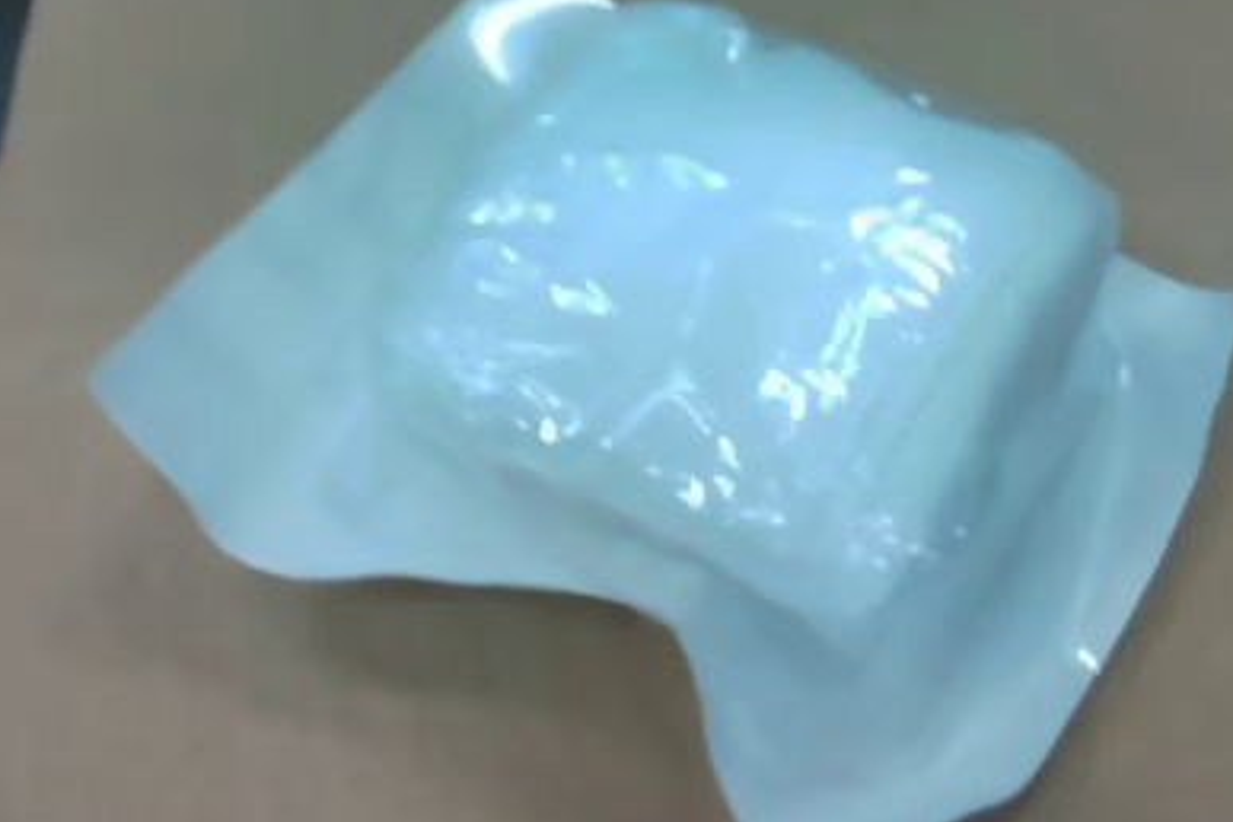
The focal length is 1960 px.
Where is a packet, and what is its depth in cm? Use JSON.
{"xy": [731, 393], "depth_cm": 15.2}
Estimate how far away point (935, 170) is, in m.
0.161
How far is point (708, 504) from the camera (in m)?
0.149
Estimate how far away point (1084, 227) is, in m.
0.160
